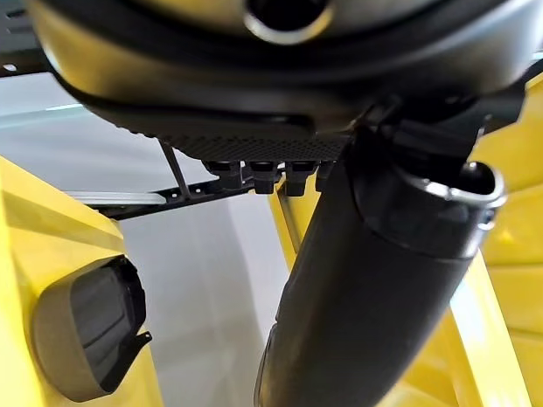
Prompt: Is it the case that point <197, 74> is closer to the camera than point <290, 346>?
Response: yes

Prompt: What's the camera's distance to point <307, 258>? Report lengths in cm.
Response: It's 7.0cm away.

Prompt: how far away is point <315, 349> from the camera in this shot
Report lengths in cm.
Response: About 7.2cm.

